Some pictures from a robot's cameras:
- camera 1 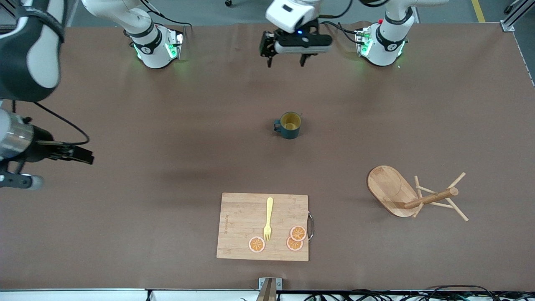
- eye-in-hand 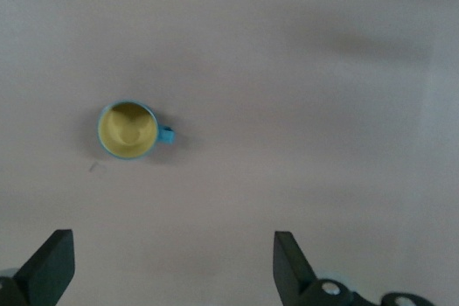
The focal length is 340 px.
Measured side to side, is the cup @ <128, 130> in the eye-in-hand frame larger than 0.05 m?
yes
